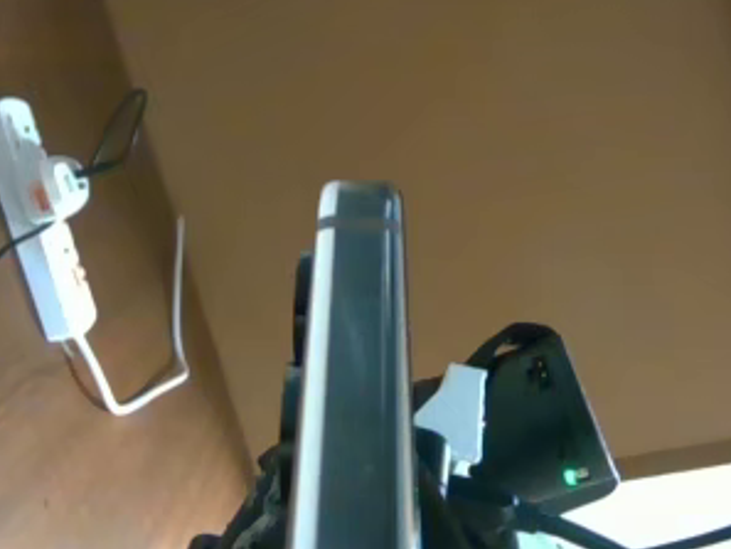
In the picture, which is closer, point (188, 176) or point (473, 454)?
point (473, 454)

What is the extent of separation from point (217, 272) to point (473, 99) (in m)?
0.40

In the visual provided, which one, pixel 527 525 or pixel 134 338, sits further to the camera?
pixel 134 338

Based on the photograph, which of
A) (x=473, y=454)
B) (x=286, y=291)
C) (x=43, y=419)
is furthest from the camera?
(x=286, y=291)

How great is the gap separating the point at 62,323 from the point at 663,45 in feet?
2.43

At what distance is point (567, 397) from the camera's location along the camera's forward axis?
0.29m

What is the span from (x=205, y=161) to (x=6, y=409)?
1.644 ft

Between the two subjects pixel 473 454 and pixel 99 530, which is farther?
pixel 99 530

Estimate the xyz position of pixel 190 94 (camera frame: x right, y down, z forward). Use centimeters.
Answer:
(-22.4, -23.1, 100.7)

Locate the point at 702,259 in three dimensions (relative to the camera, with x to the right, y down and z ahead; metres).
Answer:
(0.419, -0.020, 0.995)

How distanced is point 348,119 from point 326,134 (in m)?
0.03

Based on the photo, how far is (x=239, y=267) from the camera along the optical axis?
1.06 meters

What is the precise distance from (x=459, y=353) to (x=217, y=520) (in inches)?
14.20

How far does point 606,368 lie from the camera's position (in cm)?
103.7

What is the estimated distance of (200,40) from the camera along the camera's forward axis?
0.99 m

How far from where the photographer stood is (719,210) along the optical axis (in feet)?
3.22

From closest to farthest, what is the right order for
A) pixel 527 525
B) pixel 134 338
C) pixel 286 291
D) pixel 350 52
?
pixel 527 525 < pixel 134 338 < pixel 350 52 < pixel 286 291

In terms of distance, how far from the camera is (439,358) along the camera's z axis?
105.6 cm

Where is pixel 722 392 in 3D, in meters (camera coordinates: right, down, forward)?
(0.454, 0.149, 1.030)

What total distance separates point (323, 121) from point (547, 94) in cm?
27.9

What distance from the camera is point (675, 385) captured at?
1034mm

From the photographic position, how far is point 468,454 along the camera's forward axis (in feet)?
0.71

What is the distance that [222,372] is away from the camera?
1.10 m
